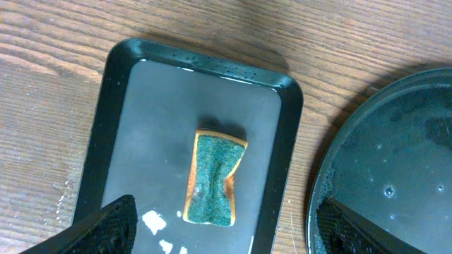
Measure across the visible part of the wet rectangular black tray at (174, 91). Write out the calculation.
Physical size ≈ 19.4 cm
Opposite edges: (91, 136), (286, 178)
Size in pixels = sqrt((286 - 91)^2 + (178 - 136)^2) = 199 px
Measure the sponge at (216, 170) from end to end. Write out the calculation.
Physical size ≈ 9.1 cm
Opposite edges: (208, 223), (222, 133)
Size in pixels = sqrt((222 - 208)^2 + (223 - 133)^2) = 91 px
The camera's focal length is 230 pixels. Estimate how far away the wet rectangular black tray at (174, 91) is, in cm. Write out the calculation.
Depth = focal length * physical size / size in pixels = 230 * 19.4 / 199 = 22.4 cm
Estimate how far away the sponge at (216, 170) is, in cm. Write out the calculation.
Depth = focal length * physical size / size in pixels = 230 * 9.1 / 91 = 23.0 cm
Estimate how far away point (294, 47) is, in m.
0.264
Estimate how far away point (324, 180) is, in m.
0.261
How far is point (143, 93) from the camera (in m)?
0.246
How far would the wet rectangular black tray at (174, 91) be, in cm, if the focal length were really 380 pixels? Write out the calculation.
Depth = focal length * physical size / size in pixels = 380 * 19.4 / 199 = 37.0 cm
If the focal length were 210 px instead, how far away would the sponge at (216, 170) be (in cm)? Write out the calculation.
Depth = focal length * physical size / size in pixels = 210 * 9.1 / 91 = 21.0 cm
